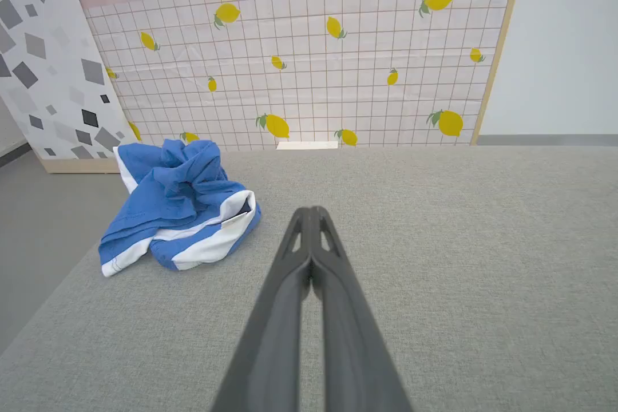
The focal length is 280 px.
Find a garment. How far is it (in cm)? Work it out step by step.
Pixel: (181, 209)
Opposite edges: (171, 140), (183, 269)
Apparent span = sqrt((183 - 171)^2 + (269 - 140)^2) = 130 px
Physical span: about 14.5 cm
Distance from the camera = focal length * physical span / apparent span = 280 * 14.5 / 130 = 31.2 cm
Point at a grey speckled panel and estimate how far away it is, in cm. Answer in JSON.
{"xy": [37, 74], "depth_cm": 97.7}
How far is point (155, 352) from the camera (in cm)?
23.1
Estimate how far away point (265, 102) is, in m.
0.947
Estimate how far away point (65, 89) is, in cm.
100.3
